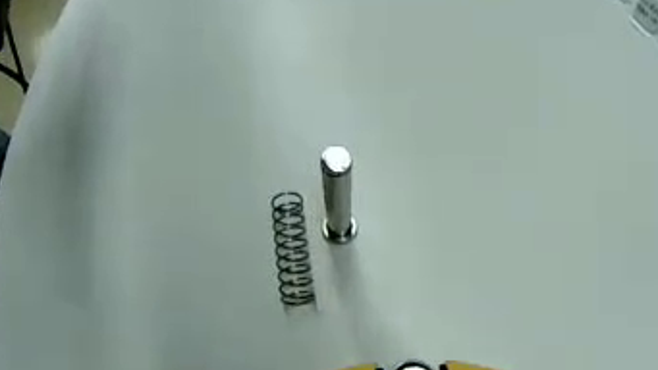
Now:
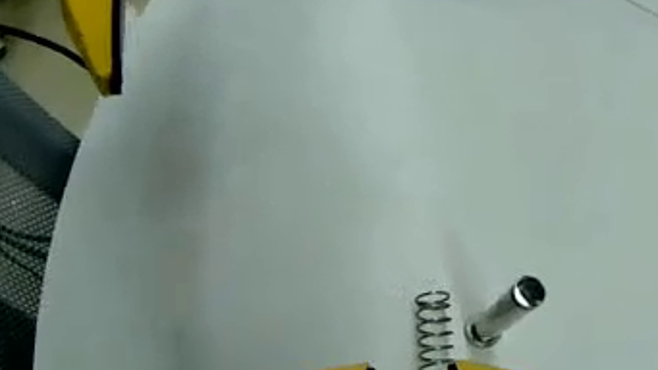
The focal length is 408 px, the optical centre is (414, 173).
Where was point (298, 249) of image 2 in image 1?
[183, 178]
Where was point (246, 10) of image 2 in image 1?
[144, 0]
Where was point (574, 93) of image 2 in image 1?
[438, 18]
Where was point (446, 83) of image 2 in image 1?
[313, 27]
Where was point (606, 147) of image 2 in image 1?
[471, 58]
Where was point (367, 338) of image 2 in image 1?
[240, 241]
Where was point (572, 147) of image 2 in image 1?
[433, 61]
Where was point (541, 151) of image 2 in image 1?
[401, 68]
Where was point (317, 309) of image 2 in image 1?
[198, 223]
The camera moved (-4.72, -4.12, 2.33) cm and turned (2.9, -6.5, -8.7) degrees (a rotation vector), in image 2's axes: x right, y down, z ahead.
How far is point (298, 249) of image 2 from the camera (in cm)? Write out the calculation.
In image 1: (183, 178)
Lens distortion: too large to triangulate
Estimated depth ≈ 18.7 cm
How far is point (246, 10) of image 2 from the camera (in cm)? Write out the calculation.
In image 1: (144, 0)
Lens distortion: too large to triangulate
Estimated depth ≈ 29.9 cm
